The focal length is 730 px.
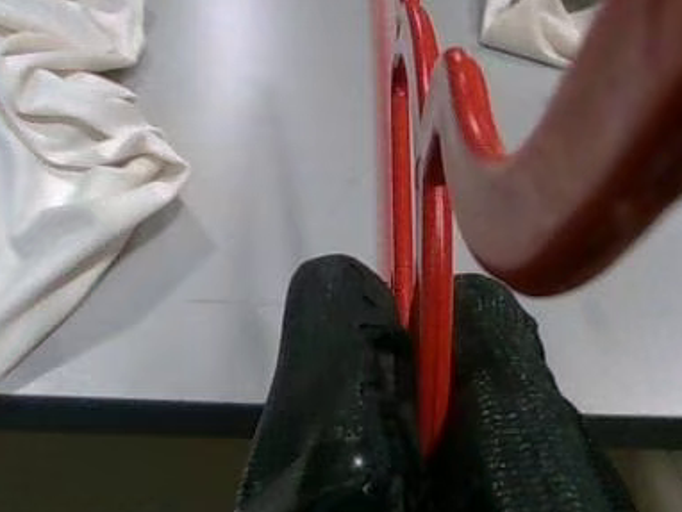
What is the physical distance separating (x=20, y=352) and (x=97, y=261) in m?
0.04

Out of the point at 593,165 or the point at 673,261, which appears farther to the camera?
the point at 673,261

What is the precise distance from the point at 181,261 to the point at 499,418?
18.7 centimetres

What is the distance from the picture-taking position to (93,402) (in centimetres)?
19.3

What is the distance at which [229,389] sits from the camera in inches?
7.89

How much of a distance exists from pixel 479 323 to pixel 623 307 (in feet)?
0.63

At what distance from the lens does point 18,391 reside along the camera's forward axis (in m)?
0.19

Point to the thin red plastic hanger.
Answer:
[391, 79]

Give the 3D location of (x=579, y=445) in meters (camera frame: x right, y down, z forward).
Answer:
(0.021, 0.016, 0.063)

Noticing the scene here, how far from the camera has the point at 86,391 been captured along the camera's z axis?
193 millimetres

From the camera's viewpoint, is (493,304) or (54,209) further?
(54,209)

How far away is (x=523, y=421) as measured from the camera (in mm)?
63

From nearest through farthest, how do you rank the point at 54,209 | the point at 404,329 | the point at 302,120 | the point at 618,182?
1. the point at 618,182
2. the point at 404,329
3. the point at 54,209
4. the point at 302,120

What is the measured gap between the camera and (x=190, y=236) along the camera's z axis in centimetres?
24.7

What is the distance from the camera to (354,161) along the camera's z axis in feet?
0.98

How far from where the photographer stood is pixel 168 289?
227 mm

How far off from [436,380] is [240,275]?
0.566 feet

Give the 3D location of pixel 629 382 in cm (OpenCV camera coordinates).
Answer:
(8.8, 3.9, 21.9)
